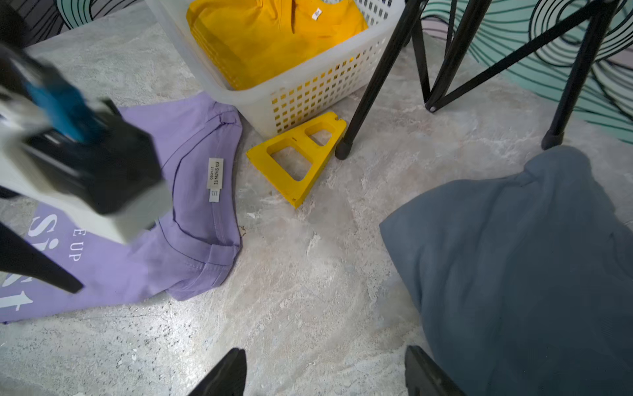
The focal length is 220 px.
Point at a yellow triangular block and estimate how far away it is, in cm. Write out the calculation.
Location: (295, 138)
Edge pixels: (270, 182), (337, 116)
Apparent span = sqrt((337 - 270)**2 + (182 - 116)**2) = 94 px
Physical span ~ 12.3 cm
Distance from the camera = focal length * physical span / apparent span = 220 * 12.3 / 94 = 28.8 cm
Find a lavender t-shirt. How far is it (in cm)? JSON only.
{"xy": [179, 259], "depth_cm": 23.9}
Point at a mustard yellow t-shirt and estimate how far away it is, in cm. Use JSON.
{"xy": [256, 37], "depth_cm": 34.8}
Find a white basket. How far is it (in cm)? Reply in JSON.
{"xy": [280, 103], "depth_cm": 23.7}
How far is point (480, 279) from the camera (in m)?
0.228
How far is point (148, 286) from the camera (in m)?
0.231
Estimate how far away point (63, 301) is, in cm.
22.9
